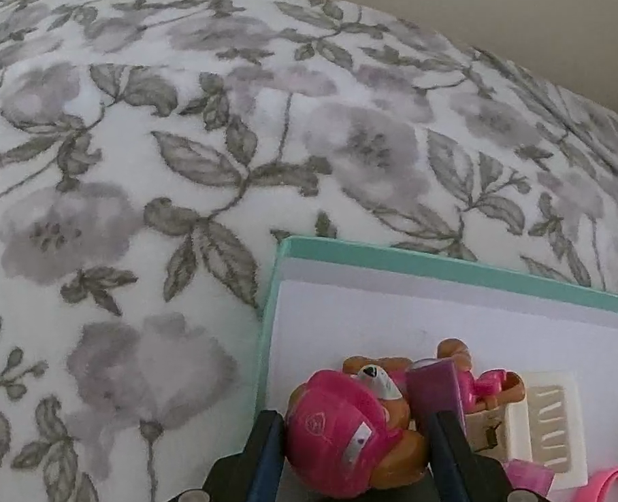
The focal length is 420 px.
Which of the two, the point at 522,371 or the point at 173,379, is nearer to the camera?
the point at 173,379

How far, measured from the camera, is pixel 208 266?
17.3cm

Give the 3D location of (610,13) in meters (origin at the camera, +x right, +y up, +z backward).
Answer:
(0.293, 0.264, -0.297)

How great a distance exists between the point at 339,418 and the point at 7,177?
0.674 feet

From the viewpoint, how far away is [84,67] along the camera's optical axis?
20.9 centimetres

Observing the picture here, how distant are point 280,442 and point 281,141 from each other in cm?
15.9

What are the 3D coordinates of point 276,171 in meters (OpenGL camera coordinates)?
(-0.016, 0.040, -0.206)

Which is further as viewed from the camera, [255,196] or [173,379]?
[255,196]

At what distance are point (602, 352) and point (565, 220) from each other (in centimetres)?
8.8

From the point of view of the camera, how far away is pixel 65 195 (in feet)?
0.586

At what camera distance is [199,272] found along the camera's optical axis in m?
0.171

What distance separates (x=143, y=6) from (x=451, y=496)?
36.6 cm

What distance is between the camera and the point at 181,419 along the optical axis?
139 mm

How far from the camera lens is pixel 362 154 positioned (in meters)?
0.222

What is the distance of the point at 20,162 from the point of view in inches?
7.25

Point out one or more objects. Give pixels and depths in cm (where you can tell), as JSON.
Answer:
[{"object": "pink helmet", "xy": [347, 440], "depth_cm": 9.3}, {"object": "grey floral blanket", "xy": [48, 223], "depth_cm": 16.9}, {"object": "teal-rimmed white box", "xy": [273, 324]}]

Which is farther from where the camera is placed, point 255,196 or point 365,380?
point 255,196

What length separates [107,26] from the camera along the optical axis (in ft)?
0.848
